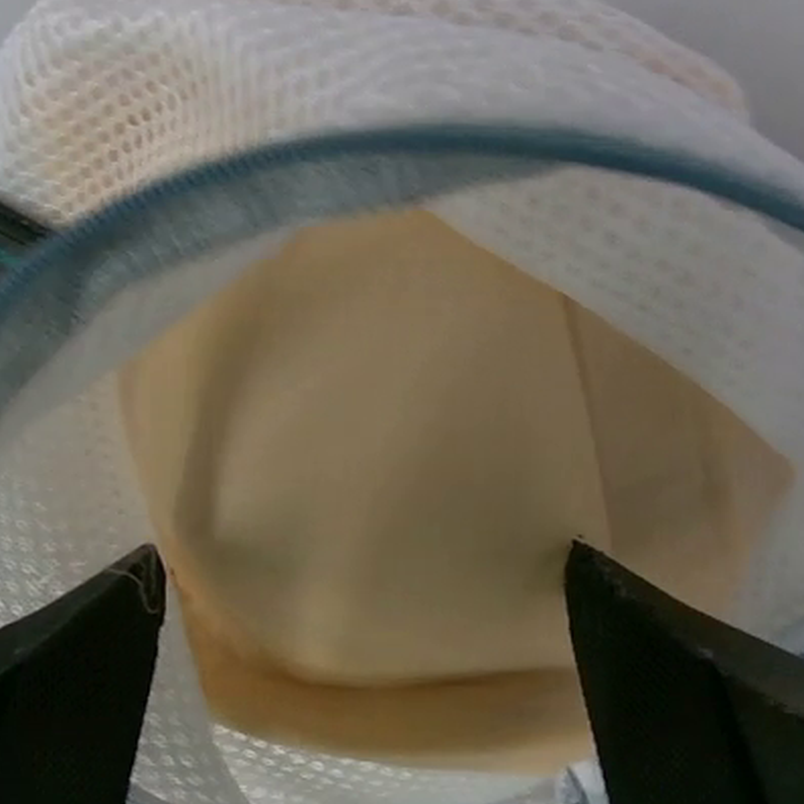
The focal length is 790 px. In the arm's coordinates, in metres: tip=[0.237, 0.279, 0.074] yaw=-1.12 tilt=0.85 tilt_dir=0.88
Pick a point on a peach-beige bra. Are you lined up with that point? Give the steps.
Peach-beige bra: at (418, 493)
Where the gripper would land if lowered straight down: (362, 566)
Offset right in the image ≈ 0.013 m
Offset up in the image ≈ 0.016 m
Image right, in the arm's axes = (cos(yaw), sin(yaw)) = (cos(-1.12), sin(-1.12)) = (0.436, -0.900)
Image up, in the arm's axes = (-sin(yaw), cos(yaw)) = (0.900, 0.436)
Move = offset right * image right + offset up * image up = 0.013 * (0.436, -0.900) + 0.016 * (0.900, 0.436) = (0.020, -0.005) m
New position = tip + move = (0.237, 0.279) + (0.020, -0.005) = (0.257, 0.274) m
Distance to move = sqrt(0.020^2 + (-0.005)^2) = 0.021 m
Lined up (within 0.02 m)? 0.021 >= 0.02, so no
